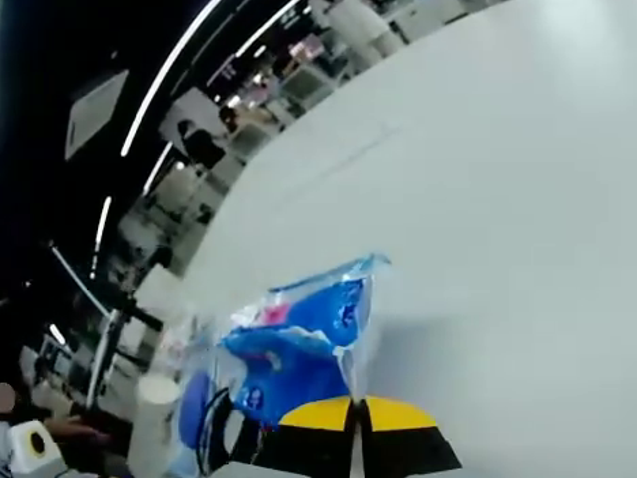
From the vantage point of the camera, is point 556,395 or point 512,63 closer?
point 556,395

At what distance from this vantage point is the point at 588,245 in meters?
0.111

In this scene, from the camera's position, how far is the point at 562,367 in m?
0.091

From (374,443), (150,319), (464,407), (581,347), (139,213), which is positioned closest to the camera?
(374,443)

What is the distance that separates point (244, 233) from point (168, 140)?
4.998 meters

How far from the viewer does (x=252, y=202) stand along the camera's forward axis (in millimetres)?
690

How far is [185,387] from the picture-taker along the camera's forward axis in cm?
34.6

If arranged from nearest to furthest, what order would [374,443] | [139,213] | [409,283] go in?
[374,443] < [409,283] < [139,213]

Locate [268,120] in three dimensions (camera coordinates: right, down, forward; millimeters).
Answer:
(-550, -1261, 2860)

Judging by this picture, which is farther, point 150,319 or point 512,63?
point 150,319

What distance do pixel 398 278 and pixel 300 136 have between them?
674 millimetres

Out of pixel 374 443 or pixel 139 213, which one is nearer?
pixel 374 443

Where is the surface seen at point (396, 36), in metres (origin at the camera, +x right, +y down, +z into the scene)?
(0.691, -2.016, 2.239)

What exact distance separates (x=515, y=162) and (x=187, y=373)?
47.7 centimetres

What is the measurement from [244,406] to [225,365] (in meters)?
0.154

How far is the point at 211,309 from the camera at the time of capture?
1.528ft

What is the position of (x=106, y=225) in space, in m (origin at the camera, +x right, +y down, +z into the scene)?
(-4.051, -0.334, 4.390)

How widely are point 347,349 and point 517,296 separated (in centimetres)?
10.8

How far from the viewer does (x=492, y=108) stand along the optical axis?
0.254 meters

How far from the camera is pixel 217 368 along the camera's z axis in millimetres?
318

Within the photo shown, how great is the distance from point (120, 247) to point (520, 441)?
232.30 inches

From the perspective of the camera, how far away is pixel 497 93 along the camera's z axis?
26.3cm

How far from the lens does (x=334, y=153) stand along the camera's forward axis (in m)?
0.493
